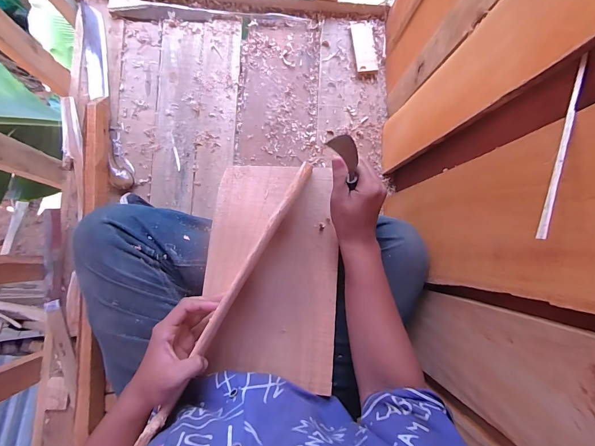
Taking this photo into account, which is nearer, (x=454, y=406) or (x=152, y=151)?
(x=454, y=406)

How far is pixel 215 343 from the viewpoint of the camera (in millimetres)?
458

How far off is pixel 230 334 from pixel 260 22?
67.8 centimetres

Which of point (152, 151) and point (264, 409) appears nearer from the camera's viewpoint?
point (264, 409)

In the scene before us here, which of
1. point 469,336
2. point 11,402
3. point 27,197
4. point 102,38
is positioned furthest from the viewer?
point 27,197

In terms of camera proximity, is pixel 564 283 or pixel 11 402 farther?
pixel 11 402

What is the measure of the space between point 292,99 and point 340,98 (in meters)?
0.108

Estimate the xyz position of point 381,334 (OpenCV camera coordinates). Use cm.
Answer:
(10.9, 14.5, 42.2)

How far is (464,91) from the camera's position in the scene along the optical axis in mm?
437

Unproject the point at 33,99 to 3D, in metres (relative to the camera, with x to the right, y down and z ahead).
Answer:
(-0.925, -0.431, 1.065)

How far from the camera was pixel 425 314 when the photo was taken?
516 millimetres

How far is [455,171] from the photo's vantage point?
1.508ft

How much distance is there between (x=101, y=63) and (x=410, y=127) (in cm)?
68.3

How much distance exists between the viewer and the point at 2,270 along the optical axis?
1.755ft

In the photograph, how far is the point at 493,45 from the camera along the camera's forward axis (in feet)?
1.256

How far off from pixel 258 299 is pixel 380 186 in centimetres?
23.9

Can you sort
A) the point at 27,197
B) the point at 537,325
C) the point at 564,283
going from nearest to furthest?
the point at 564,283 < the point at 537,325 < the point at 27,197

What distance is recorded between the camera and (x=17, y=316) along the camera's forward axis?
4.710ft

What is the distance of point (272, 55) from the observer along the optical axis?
72.8cm

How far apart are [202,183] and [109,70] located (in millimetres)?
325

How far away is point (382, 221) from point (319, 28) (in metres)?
0.510

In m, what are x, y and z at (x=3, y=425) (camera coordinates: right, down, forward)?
(-0.562, 0.386, 0.586)

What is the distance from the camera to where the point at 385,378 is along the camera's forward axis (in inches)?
16.35
